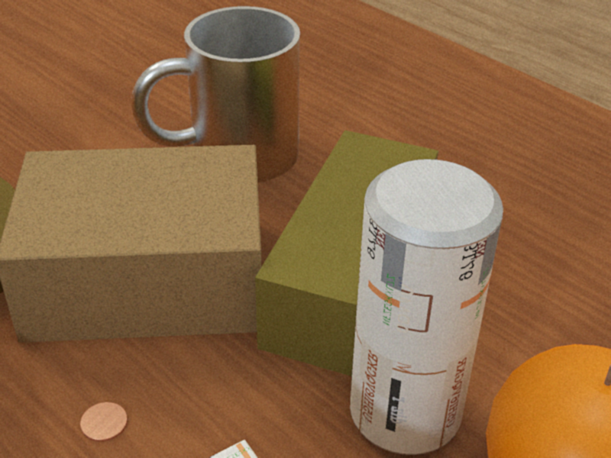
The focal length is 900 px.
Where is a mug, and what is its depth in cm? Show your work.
Pixel: (234, 86)
Endpoints: (133, 93), (299, 94)
Apparent size = √((299 - 133)² + (94 - 93)²) = 166 px
Real size ≈ 10.0 cm
Depth = focal length × real size / apparent size = 900 × 10.0 / 166 = 54.2 cm
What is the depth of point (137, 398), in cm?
43.5
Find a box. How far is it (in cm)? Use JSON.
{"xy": [133, 243], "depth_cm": 43.4}
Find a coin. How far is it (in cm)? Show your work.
Pixel: (104, 421)
Endpoints: (80, 426), (127, 417)
Apparent size = √((127 - 80)² + (426 - 417)²) = 48 px
Real size ≈ 2.2 cm
Depth = focal length × real size / apparent size = 900 × 2.2 / 48 = 41.3 cm
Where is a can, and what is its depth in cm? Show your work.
Pixel: (421, 301)
Endpoints: (358, 294), (481, 319)
Apparent size = √((481 - 358)² + (319 - 294)²) = 126 px
Real size ≈ 5.1 cm
Depth = focal length × real size / apparent size = 900 × 5.1 / 126 = 36.4 cm
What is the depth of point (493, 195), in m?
0.344
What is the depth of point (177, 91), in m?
0.651
